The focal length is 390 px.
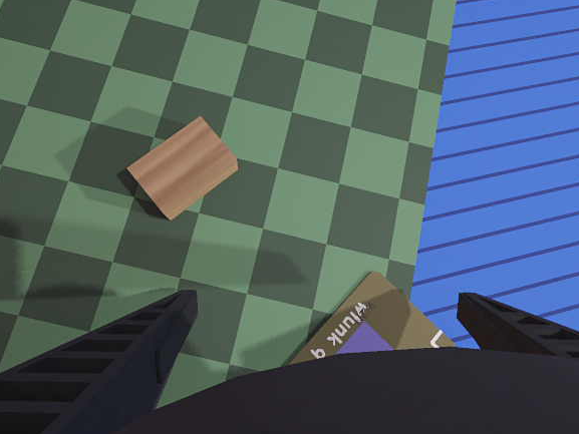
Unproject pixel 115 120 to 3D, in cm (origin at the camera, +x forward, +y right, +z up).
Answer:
(14.6, -6.6, 3.7)

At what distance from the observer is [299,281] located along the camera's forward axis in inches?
5.55

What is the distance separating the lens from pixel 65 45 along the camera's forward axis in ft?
0.493

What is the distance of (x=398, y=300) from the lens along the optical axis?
0.467 feet

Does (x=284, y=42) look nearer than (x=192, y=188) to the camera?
No

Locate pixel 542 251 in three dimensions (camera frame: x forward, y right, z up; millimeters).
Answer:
(155, 100, -14)

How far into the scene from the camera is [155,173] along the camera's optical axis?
13.1cm

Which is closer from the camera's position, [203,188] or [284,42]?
[203,188]

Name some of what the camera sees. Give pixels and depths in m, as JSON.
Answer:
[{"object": "block", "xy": [184, 167], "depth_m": 0.133}]

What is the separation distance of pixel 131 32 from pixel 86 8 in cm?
2.1

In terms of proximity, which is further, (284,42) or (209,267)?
(284,42)

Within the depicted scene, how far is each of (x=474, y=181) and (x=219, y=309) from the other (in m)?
0.112

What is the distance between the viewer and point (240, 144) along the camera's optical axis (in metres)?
0.149

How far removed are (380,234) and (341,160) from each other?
32 mm

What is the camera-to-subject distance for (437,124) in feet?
0.522

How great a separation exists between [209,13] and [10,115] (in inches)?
3.40

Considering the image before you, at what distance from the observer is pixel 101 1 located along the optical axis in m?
0.156

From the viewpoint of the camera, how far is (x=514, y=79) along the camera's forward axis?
169 mm
